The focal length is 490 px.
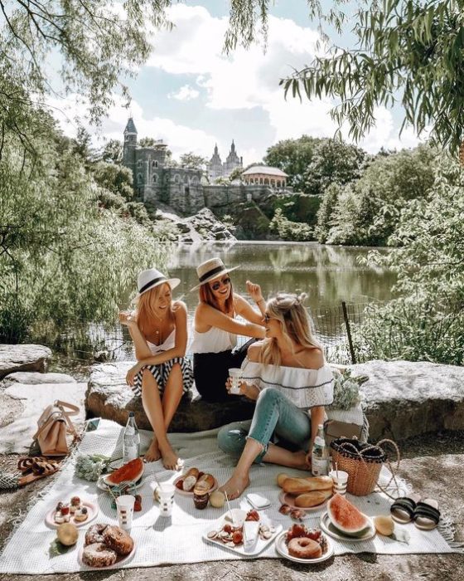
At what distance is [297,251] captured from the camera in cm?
3594

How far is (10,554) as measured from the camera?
2287 mm

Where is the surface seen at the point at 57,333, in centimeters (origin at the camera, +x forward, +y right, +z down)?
(896, -319, 78)

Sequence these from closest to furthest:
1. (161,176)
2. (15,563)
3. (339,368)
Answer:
1. (15,563)
2. (339,368)
3. (161,176)

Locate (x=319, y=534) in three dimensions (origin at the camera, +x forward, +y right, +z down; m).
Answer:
(2.33, 0.42, 1.16)

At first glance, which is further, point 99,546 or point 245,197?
point 245,197

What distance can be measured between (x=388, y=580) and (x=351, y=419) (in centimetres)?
123

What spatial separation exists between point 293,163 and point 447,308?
68.8 m

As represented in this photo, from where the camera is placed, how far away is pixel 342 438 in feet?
9.72

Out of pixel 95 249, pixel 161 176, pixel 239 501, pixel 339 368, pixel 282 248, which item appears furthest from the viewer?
pixel 161 176

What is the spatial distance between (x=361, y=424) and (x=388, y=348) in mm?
3452

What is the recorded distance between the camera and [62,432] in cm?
337

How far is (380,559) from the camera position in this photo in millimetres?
2270

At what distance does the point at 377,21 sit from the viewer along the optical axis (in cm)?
286

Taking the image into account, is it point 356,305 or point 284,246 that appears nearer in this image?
point 356,305

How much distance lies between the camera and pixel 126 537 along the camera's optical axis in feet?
7.59

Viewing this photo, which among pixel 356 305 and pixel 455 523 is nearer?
pixel 455 523

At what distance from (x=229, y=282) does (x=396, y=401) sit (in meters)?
1.53

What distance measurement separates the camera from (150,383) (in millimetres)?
3279

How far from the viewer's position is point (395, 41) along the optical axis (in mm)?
2682

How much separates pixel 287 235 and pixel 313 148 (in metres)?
24.2

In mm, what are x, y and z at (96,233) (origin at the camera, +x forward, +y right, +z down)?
(8242, -2282, -956)

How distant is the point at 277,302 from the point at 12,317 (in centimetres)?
644
